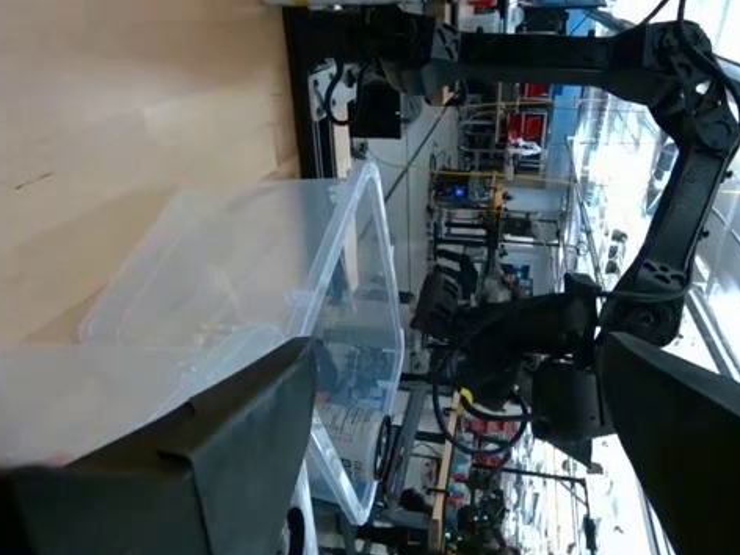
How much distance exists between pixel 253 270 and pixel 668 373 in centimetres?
25.7

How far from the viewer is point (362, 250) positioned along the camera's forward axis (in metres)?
0.398

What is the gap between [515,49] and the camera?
0.500 meters

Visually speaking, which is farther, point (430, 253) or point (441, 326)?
point (430, 253)

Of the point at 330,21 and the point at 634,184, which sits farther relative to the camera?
the point at 634,184

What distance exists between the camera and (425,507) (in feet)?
10.332

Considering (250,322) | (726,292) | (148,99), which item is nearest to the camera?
(250,322)

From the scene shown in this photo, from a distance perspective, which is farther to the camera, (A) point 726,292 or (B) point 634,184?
(B) point 634,184

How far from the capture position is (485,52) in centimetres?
50.6

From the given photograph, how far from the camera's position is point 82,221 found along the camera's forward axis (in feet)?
1.013

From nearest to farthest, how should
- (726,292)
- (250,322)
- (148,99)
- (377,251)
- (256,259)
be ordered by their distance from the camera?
(250,322), (256,259), (148,99), (377,251), (726,292)

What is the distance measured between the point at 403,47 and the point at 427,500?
10.321 ft

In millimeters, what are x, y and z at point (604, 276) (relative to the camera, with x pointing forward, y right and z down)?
(4796, 2279, -8)

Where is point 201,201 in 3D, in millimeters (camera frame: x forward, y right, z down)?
(386, -124, -56)

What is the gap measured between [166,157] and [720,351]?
414.7cm

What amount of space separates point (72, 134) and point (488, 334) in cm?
37.7

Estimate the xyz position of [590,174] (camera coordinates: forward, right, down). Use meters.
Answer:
(4.739, 2.117, -0.985)

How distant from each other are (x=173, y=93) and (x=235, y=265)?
0.493ft

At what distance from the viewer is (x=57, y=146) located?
28.7cm

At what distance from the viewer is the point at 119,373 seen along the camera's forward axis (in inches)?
8.80

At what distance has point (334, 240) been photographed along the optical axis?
284mm

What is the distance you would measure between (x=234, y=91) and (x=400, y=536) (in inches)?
130.53

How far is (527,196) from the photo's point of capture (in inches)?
195.09
